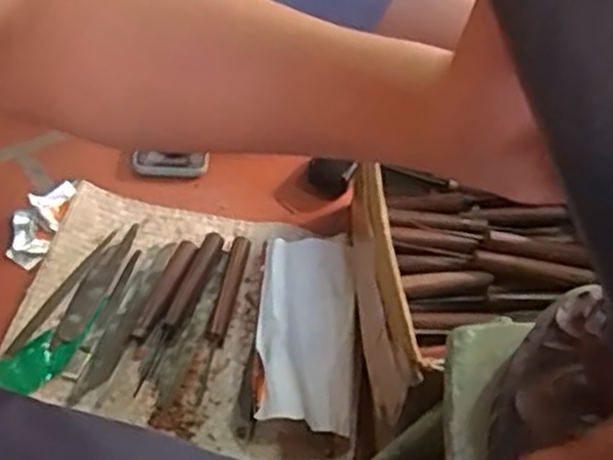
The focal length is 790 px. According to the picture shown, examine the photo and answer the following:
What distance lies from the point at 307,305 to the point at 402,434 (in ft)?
0.590

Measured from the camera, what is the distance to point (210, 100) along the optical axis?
0.290 meters

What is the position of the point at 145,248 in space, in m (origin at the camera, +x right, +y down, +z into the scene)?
(-0.154, 0.018, 0.756)

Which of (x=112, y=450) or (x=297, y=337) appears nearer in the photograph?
(x=112, y=450)

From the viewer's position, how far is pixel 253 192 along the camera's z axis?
32.71 inches

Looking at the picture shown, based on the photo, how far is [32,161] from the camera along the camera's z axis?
32.46 inches

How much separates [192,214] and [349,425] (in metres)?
0.276

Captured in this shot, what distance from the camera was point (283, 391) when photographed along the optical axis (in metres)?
0.633

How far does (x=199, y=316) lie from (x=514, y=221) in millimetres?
310

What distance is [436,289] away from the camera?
0.691m

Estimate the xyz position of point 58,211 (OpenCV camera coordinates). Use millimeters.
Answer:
(-239, -18, 760)

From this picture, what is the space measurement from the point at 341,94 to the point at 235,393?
44.3 centimetres

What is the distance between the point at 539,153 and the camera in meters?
0.202

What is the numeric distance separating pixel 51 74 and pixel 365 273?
443 millimetres

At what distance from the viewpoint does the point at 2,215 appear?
0.764 m

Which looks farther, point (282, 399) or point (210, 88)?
point (282, 399)

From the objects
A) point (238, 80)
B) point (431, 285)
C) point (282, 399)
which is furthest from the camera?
point (431, 285)

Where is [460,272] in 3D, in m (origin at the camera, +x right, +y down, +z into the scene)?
(0.136, 0.037, 0.704)

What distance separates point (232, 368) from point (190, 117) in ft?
1.337

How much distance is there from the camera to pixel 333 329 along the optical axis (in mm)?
682

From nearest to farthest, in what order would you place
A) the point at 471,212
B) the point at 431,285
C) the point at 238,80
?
the point at 238,80
the point at 431,285
the point at 471,212

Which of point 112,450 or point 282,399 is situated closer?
point 112,450

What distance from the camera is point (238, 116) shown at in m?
0.287
